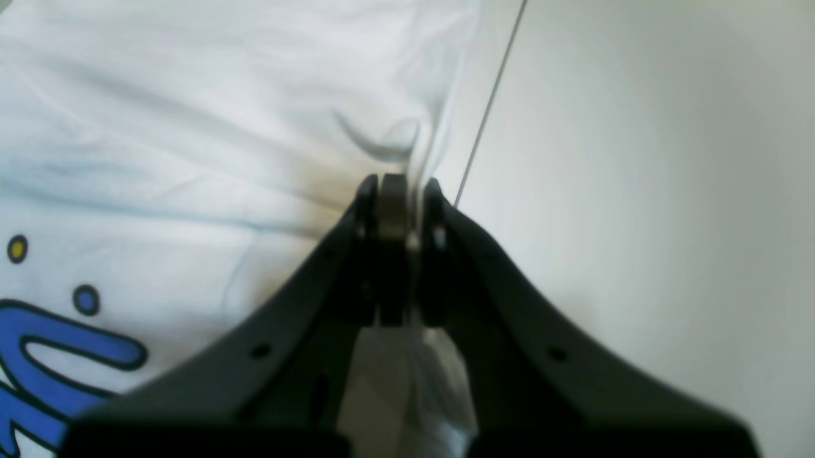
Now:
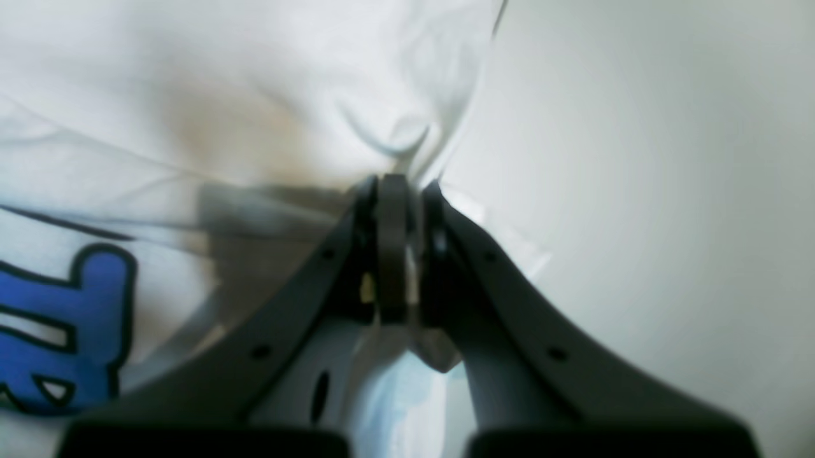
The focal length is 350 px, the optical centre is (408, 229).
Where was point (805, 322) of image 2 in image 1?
out of view
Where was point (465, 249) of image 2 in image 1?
on the gripper
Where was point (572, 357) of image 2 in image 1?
on the gripper
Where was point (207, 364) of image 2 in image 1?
on the gripper
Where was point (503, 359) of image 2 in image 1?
on the gripper
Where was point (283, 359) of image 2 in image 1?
on the gripper
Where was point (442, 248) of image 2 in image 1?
on the gripper
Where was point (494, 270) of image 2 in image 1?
on the gripper
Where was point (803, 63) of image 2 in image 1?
[799, 276]
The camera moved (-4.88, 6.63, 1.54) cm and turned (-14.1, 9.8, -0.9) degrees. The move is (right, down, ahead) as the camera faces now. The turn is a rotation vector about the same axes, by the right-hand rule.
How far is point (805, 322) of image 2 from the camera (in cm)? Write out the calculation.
Same point in image 1: out of view, so can't triangulate
Depth: about 21.6 cm
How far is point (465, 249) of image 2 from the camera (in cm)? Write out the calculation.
Same point in image 1: it moves with the camera, so can't triangulate
Depth: about 8.6 cm
